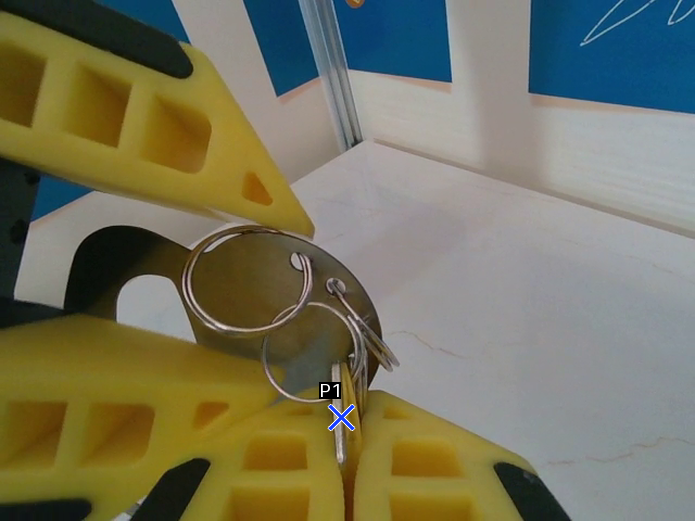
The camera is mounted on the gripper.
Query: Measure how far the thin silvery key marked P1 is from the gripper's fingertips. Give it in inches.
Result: 0.8 inches
